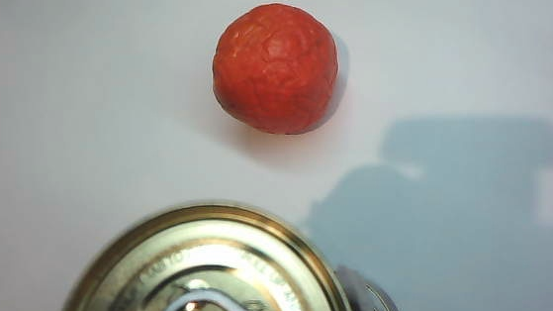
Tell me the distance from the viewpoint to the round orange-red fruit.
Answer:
0.23 m
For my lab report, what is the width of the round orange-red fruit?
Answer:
0.07 m
